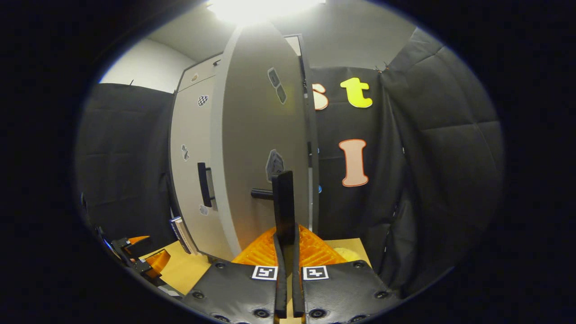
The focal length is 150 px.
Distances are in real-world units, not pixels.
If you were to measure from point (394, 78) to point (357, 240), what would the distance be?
1.086 meters

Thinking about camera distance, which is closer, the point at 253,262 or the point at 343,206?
the point at 253,262

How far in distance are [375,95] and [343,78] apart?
23.5cm

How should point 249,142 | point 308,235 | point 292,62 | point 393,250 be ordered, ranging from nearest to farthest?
point 308,235 < point 249,142 < point 292,62 < point 393,250

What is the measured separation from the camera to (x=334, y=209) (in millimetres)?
754

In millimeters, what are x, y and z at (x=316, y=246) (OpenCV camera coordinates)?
(22, 74, 98)

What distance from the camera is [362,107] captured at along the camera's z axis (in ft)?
2.307

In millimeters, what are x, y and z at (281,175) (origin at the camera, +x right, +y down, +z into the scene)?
(-6, 9, 115)

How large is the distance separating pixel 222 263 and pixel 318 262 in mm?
63

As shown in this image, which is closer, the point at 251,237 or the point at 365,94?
the point at 251,237

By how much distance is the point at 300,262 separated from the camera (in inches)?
3.10

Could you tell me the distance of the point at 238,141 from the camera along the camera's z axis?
135mm

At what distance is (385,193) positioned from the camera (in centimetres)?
68.0

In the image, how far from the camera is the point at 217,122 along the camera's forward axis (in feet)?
0.378

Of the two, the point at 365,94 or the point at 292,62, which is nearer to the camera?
the point at 292,62

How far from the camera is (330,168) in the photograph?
74.4 cm

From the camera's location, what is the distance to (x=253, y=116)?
151 millimetres

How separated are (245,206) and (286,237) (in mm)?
55

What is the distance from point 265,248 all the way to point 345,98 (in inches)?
34.61

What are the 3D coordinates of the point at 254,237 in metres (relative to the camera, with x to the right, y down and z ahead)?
(-0.038, 0.090, 0.140)

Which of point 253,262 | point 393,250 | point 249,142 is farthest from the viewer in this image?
point 393,250

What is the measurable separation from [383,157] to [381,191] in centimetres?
21.7

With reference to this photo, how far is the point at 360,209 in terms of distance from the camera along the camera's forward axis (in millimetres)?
735
